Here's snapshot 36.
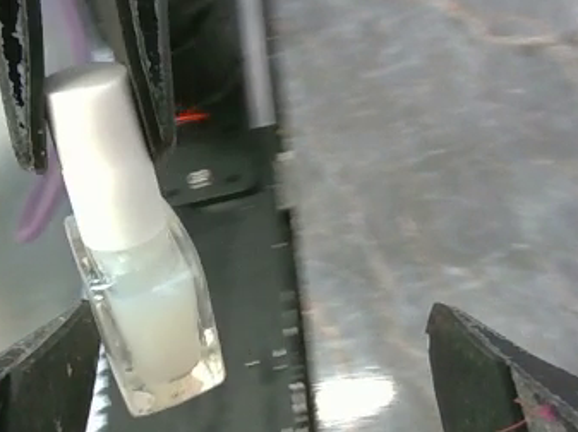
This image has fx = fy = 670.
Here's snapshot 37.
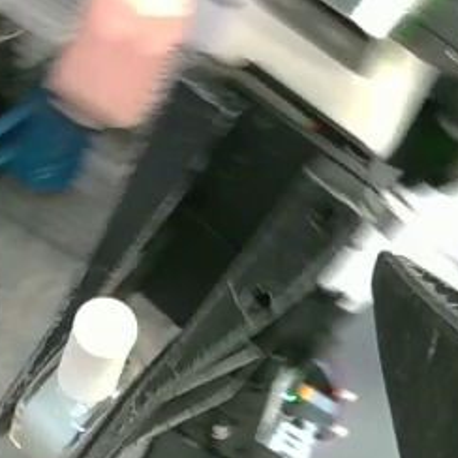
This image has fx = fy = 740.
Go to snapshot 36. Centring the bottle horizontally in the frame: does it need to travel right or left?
Right.
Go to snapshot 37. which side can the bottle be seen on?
Left.
